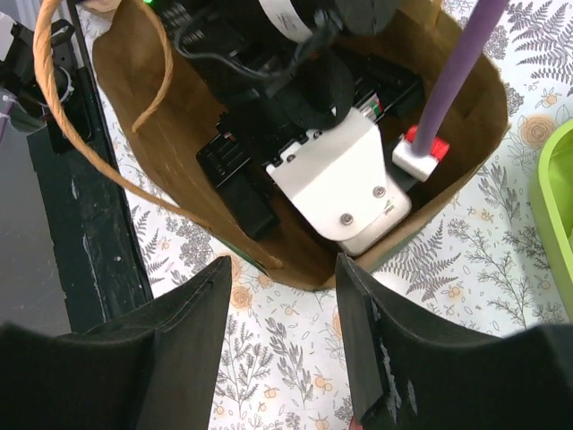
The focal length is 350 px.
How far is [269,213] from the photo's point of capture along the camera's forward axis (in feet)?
0.72

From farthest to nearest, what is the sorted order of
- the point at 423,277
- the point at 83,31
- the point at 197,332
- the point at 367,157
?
the point at 83,31 → the point at 423,277 → the point at 367,157 → the point at 197,332

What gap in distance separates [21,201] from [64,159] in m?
0.10

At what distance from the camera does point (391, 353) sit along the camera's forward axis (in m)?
0.07

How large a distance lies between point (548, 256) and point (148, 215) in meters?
0.49

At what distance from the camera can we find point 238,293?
0.45 meters

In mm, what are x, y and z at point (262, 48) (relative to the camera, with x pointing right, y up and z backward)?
(-12, 82, -170)

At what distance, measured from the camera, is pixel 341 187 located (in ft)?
0.55

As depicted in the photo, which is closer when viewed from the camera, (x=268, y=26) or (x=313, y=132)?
(x=268, y=26)

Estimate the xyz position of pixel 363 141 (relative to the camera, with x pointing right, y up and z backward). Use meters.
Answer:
(0.036, 0.036, -0.166)

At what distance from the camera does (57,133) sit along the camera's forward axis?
1.766 ft

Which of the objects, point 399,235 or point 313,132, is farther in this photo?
point 313,132

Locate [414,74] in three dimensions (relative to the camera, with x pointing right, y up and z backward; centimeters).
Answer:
(7.8, 8.8, -21.3)

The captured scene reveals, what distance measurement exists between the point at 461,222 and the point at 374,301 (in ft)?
1.20

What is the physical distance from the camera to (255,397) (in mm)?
424

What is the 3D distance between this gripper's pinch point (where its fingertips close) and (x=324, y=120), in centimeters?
8.9

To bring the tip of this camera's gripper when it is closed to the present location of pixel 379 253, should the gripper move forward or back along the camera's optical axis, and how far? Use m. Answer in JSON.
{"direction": "forward", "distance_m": 0.027}

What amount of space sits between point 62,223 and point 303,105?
472mm

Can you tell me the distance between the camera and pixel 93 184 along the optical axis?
517mm

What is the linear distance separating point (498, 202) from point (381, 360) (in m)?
0.40

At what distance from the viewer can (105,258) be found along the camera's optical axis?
494 millimetres

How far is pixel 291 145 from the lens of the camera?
204 mm

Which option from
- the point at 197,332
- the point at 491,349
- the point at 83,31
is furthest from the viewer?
the point at 83,31

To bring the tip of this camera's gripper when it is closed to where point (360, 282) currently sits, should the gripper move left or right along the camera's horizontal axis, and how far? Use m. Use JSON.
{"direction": "right", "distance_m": 0.024}

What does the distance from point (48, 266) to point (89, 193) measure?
4.74 inches

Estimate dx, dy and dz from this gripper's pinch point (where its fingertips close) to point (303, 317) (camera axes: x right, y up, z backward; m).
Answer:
(0.022, -0.101, -0.278)

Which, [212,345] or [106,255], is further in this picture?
[106,255]
